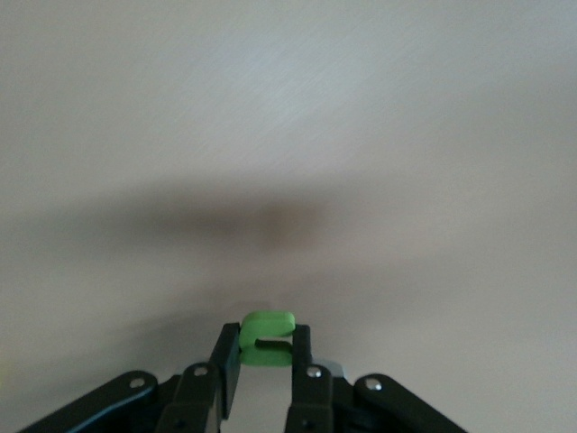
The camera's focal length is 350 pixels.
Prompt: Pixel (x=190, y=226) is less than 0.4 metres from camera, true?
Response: yes

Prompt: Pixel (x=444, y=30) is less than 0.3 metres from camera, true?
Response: yes

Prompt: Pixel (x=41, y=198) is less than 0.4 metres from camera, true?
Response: yes

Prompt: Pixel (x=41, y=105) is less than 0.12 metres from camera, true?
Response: no

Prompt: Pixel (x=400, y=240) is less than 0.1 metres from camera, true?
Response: no

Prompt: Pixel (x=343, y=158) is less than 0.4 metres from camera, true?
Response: yes

